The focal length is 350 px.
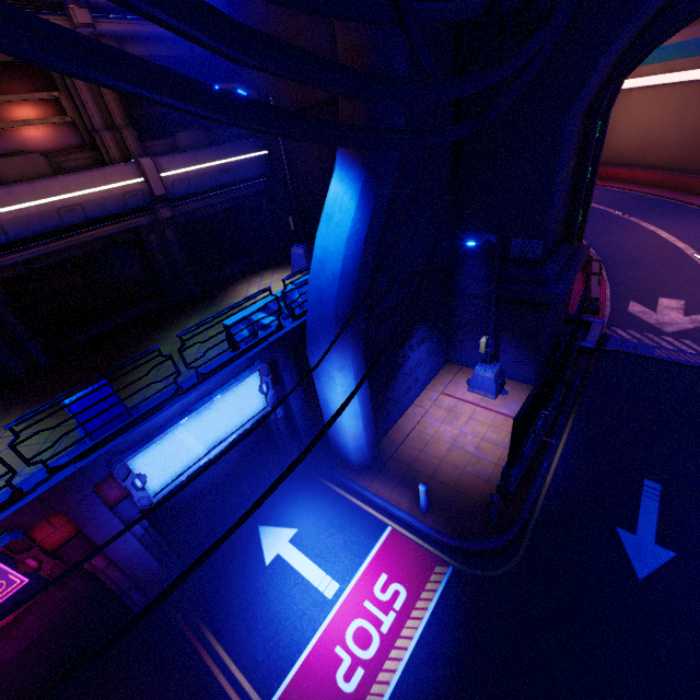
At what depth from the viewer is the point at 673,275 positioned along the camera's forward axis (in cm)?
1845

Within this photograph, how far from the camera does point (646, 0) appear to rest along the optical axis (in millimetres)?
7156

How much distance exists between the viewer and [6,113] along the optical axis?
887 cm

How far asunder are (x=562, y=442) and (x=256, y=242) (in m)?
14.0

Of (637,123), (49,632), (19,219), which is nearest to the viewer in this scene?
(49,632)

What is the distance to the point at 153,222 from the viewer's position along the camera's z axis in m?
11.7

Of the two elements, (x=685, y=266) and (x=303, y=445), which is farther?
(x=685, y=266)

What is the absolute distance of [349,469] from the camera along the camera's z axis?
36.2ft

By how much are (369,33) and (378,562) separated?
39.0 feet

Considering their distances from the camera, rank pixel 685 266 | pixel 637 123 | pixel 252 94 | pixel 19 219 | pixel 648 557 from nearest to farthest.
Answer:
pixel 648 557
pixel 19 219
pixel 252 94
pixel 685 266
pixel 637 123

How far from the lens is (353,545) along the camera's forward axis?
9.25 m

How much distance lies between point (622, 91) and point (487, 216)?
3617 centimetres

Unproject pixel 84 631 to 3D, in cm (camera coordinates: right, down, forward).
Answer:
(-610, 648, 805)

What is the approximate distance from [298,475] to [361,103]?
10360 mm

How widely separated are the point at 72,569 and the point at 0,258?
10178 mm

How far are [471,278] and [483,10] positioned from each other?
8189mm

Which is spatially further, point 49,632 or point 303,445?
point 303,445

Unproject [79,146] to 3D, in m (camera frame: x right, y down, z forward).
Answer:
(-7.82, -5.89, 10.11)

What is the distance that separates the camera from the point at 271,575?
8.91 metres

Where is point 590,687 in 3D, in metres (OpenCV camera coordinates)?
(4.44, 6.24, 6.47)

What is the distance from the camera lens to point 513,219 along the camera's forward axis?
1081 centimetres

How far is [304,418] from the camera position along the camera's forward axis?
1089cm

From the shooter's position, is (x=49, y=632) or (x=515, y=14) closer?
(x=515, y=14)
